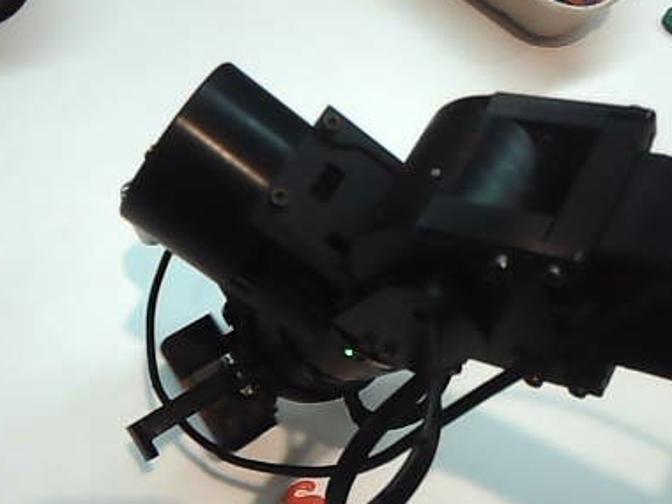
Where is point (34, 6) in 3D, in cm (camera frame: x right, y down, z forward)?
(-19.1, -15.5, 53.3)

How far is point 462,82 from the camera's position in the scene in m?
0.549

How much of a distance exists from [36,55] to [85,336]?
0.619 ft

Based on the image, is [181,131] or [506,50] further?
[506,50]

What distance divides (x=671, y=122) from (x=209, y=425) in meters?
0.375

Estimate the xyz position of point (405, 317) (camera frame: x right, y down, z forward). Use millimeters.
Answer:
(19, 17, 212)

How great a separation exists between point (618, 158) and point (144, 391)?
314 millimetres

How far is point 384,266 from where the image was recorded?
0.699 ft

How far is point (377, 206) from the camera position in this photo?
23.4cm

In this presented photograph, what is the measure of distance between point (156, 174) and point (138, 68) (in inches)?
12.03

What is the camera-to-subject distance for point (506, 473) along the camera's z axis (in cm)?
43.8

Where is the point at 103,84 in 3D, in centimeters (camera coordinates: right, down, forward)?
(-14.4, -10.3, 51.5)

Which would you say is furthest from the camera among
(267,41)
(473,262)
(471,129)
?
(267,41)

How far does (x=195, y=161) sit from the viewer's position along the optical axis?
0.780 ft

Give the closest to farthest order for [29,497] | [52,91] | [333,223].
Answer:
[333,223]
[29,497]
[52,91]

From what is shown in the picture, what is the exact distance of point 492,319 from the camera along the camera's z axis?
198 mm

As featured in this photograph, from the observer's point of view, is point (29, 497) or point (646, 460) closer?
point (29, 497)

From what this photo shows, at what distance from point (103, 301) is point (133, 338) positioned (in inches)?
1.10

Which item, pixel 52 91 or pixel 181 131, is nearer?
pixel 181 131

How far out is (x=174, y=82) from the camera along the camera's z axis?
0.521 metres

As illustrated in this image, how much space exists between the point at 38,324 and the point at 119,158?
0.370 ft

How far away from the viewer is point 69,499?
407mm

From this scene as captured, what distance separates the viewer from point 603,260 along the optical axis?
179 mm
